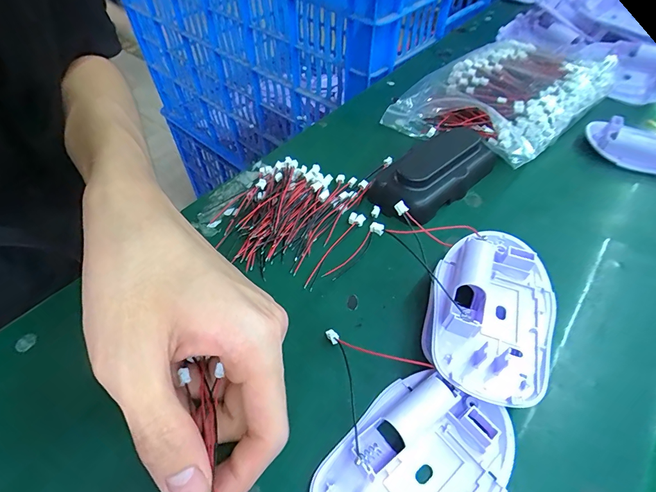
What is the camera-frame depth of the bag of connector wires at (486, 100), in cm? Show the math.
Edges: (379, 122), (616, 58)
Physical span across the view ≈ 22.0 cm
Span in the image = √((616 − 379)² + (122 − 58)²) = 245 px
Focal length ≈ 360 px
Distance from the camera = focal length × physical span ÷ span in the image = 360 × 22.0 ÷ 245 = 32.3 cm
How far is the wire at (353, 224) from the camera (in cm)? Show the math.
Edges: (360, 213), (304, 288)
Physical span across the view ≈ 6.2 cm
Span in the image = √((360 − 304)² + (288 − 213)²) = 94 px
Distance from the camera = focal length × physical span ÷ span in the image = 360 × 6.2 ÷ 94 = 23.7 cm
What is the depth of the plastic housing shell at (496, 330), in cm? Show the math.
Edges: (494, 230), (494, 404)
Physical span across the view ≈ 9.2 cm
Span in the image = 404 − 230 = 174 px
Distance from the camera = focal length × physical span ÷ span in the image = 360 × 9.2 ÷ 174 = 19.0 cm
